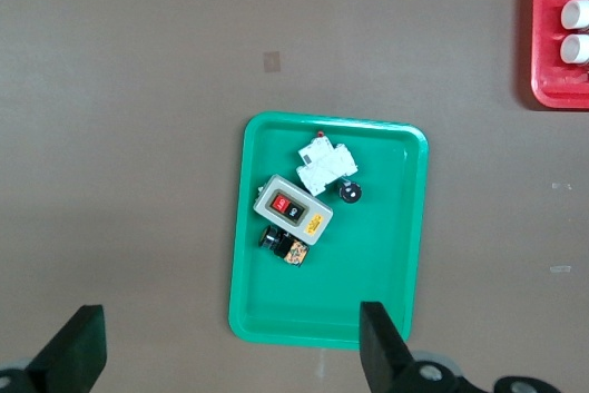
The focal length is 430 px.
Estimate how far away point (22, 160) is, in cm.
62.7
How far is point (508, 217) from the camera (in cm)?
64.6
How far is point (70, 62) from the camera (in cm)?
62.4
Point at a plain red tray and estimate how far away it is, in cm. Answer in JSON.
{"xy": [561, 85], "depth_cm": 63.8}
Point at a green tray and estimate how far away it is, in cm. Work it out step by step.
Position in the image: (363, 259)
Opposite edges: (317, 346), (338, 118)
Size in the image = sqrt((338 - 317)^2 + (346 - 118)^2) = 229 px
Physical size: about 33.0 cm
Distance = focal length * physical size / size in the image = 430 * 33.0 / 229 = 62.0 cm
